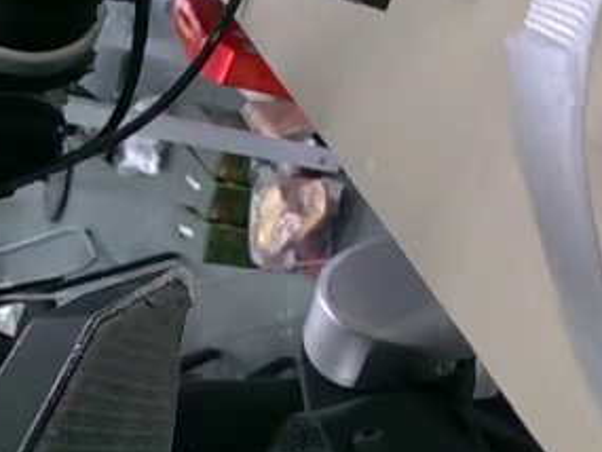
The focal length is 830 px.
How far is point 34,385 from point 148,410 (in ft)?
0.063

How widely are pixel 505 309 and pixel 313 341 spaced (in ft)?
0.901

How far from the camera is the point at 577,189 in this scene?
0.075m

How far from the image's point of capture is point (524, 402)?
0.175m

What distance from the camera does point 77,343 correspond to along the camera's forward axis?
7.9cm

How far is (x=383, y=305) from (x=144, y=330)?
1.089ft

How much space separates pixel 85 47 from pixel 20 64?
0.023 metres

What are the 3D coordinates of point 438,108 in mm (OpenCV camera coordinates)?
(36, -31, 215)

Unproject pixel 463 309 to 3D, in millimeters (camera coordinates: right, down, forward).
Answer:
(40, 20, 198)

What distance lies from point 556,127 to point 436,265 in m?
0.138

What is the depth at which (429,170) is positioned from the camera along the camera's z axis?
0.709 feet

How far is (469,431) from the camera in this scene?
0.374 m

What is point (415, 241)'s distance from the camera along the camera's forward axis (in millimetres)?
220

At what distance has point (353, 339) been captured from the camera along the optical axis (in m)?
0.420

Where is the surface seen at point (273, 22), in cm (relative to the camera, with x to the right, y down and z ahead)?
(-1.0, -7.6, 31.0)

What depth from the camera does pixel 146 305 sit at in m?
0.096

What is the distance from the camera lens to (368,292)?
0.427 metres
